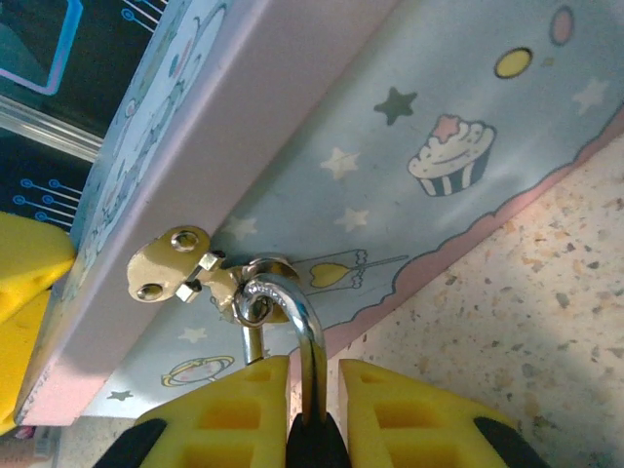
Operator: Tell me how much more distant the padlock @ (x=312, y=436) is than the surface at (x=242, y=448). Measure in cm.
Robot: 2.2 cm.
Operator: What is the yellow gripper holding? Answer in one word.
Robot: Padlock
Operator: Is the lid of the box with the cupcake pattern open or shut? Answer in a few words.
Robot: It is shut
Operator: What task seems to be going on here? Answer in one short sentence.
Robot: The gripper is putting a padlock on the box's clasp or taking it off.
